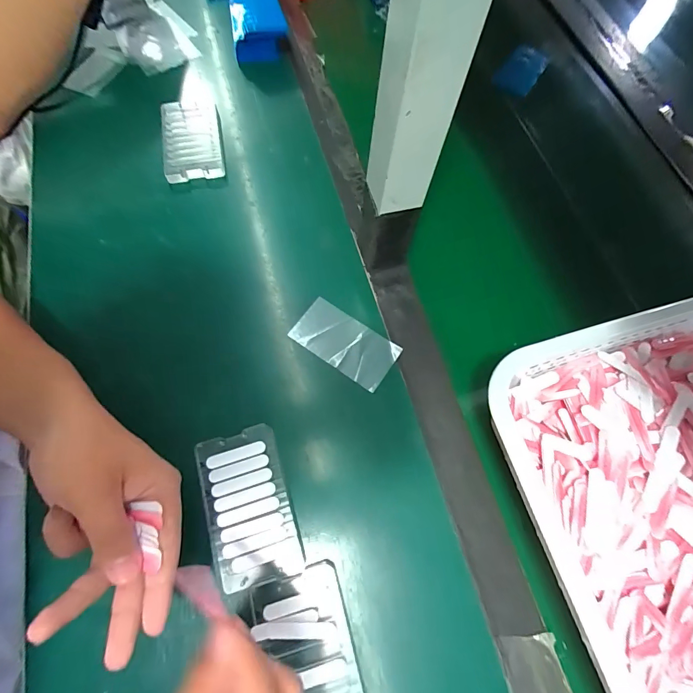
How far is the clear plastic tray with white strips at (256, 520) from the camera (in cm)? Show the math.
Endpoints: (226, 437), (264, 583)
Physical size ≈ 12.5 cm
Size in pixels = √((264 − 226)² + (583 − 437)²) = 151 px
Focal length ≈ 370 px
Depth = focal length × physical size ÷ size in pixels = 370 × 12.5 ÷ 151 = 30.6 cm
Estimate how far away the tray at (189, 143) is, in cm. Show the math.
Endpoints: (187, 102), (187, 183)
Physical size ≈ 9.9 cm
Size in pixels = 183 − 102 = 81 px
Depth = focal length × physical size ÷ size in pixels = 370 × 9.9 ÷ 81 = 45.2 cm
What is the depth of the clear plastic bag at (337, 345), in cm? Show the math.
Endpoints: (303, 314), (389, 371)
Physical size ≈ 10.4 cm
Size in pixels = √((389 − 303)² + (371 − 314)²) = 103 px
Depth = focal length × physical size ÷ size in pixels = 370 × 10.4 ÷ 103 = 37.4 cm
